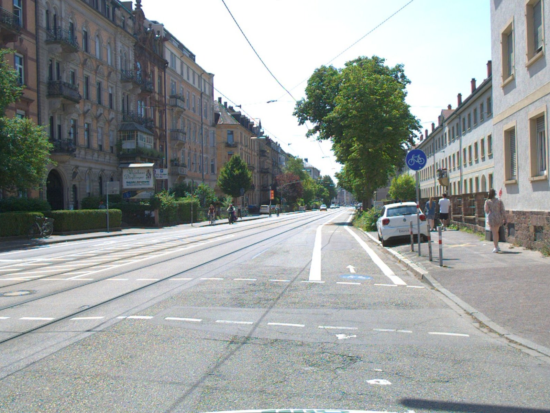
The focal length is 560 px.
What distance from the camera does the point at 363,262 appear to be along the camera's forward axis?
14996 millimetres

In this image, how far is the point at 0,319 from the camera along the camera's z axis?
27.1 feet

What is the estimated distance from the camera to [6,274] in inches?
554

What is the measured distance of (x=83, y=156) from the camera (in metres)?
43.7

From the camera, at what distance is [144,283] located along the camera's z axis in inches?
457

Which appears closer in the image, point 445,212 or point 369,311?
point 369,311

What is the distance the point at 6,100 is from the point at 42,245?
7166mm

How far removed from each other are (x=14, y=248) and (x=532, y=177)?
19.3 m

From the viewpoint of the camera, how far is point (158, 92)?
203 feet

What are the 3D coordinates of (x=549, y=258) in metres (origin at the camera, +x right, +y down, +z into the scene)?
(6.25, 1.12, 12.64)

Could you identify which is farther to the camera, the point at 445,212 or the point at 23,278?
the point at 445,212

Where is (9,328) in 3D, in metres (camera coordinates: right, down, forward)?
(-3.55, 1.55, 7.43)

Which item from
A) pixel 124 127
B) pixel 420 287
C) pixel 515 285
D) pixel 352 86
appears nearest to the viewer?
pixel 515 285

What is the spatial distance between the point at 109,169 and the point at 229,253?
3310 cm

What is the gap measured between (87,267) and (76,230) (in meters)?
17.5

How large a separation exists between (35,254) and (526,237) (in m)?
16.3

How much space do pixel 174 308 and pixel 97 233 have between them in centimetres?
2514

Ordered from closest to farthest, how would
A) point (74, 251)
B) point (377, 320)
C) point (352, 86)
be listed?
point (377, 320) → point (74, 251) → point (352, 86)

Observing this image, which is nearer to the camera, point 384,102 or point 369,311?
point 369,311

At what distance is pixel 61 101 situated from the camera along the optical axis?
38.9 m

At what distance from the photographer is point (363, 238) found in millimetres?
24073

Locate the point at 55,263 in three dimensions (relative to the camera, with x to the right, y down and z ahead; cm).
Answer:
(-655, 161, 1655)

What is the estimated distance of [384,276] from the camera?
1241 centimetres
